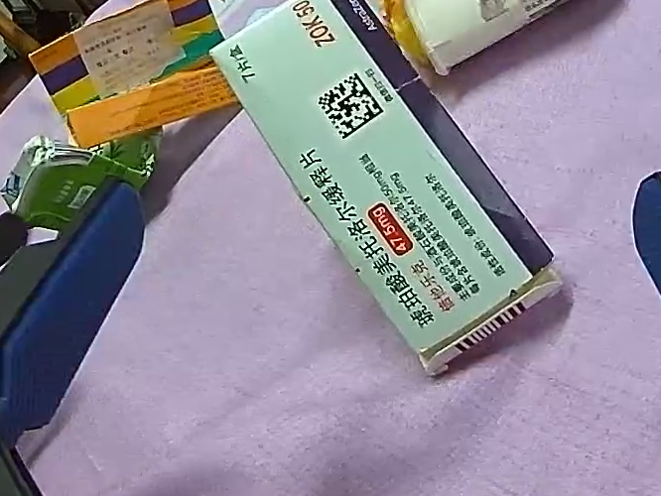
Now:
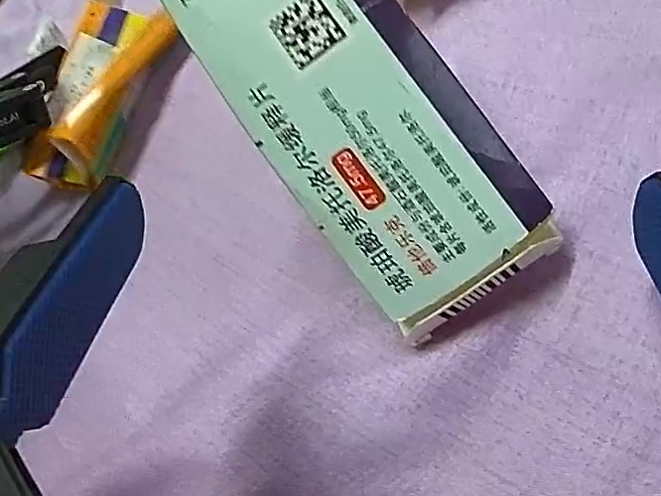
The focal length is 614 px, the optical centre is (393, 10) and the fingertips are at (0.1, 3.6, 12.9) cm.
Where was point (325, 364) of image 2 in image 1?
[354, 391]
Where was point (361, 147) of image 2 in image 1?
[393, 203]
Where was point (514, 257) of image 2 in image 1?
[520, 297]
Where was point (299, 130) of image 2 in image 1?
[341, 188]
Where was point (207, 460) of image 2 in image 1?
[243, 471]
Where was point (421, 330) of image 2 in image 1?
[439, 361]
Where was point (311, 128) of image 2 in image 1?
[351, 186]
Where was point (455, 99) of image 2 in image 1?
[472, 165]
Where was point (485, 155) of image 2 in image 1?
[497, 211]
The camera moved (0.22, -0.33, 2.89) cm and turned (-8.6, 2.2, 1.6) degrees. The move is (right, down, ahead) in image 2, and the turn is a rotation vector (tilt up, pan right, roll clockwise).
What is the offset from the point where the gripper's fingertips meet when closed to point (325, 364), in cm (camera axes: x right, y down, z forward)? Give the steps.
Same point in image 1: (354, 391)
Lens distortion: too large to triangulate
Depth ≈ 13.8 cm
Right of the camera ≈ -1.8 cm
Down from the camera ≈ 9.1 cm
Offset = (right, down, depth) − fingertips = (-1.8, 9.1, 13.8) − (0.1, 3.6, 12.9) = (-1.9, 5.5, 0.9) cm
Between the fingers? no
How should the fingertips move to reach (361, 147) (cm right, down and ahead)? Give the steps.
Same point in image 1: (393, 203)
Lens distortion: too large to triangulate
Depth ≈ 12.8 cm
Right of the camera = (x − centre x) × depth ÷ focal length = (361 − 393) × 12.8 ÷ 614 = -0.7 cm
Down from the camera = (y − centre y) × depth ÷ focal length = (147 − 10) × 12.8 ÷ 614 = 2.9 cm
Offset = (right, down, depth) − fingertips = (-0.7, 2.9, 12.8) − (0.1, 3.6, 12.9) = (-0.8, -0.7, -0.1) cm
Between the fingers? yes
